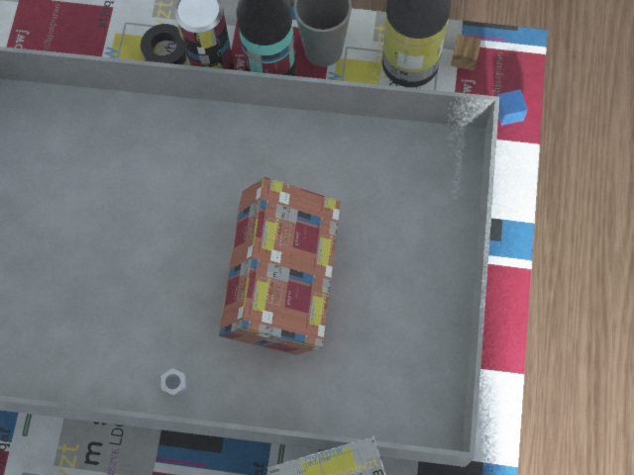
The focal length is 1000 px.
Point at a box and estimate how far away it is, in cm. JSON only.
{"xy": [280, 268], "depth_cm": 104.3}
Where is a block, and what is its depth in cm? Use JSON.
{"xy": [511, 107], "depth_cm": 116.3}
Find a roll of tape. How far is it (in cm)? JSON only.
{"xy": [158, 37], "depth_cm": 122.1}
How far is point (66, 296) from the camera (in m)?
1.12
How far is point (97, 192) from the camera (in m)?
1.16
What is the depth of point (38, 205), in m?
1.16
